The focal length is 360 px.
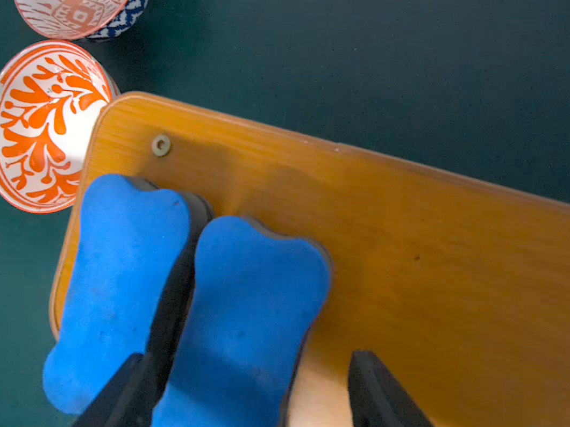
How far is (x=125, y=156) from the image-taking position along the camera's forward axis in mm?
127

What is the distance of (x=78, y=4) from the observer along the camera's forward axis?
263mm

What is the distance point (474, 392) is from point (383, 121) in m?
0.18

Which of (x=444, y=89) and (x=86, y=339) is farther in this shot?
(x=444, y=89)

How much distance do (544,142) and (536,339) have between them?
178 millimetres

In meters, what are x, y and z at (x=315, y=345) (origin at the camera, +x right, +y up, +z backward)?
(0.008, -0.037, -0.118)

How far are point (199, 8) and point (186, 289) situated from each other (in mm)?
247

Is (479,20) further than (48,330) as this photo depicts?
No

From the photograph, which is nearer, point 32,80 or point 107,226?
point 107,226

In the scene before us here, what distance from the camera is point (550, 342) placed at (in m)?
0.11

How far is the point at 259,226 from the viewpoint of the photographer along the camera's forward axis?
0.10 metres

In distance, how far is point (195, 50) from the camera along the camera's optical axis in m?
0.28

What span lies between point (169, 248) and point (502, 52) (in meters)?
0.25

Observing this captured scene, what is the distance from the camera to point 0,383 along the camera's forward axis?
0.30m

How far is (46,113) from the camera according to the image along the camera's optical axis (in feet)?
0.84

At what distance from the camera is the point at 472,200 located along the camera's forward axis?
4.34 inches

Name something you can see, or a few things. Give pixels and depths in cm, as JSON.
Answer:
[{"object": "shelf", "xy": [497, 305], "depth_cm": 11.0}]

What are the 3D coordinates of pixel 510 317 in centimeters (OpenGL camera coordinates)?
(5.9, -2.5, -11.0)
